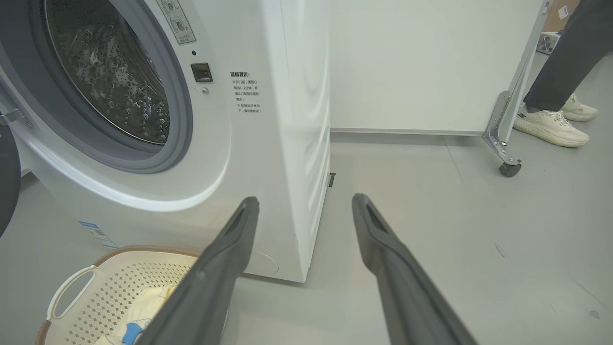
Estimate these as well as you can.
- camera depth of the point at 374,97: 861 mm
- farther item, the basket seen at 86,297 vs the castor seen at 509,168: the castor
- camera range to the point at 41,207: 837 mm
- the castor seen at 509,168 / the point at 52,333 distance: 1183 mm
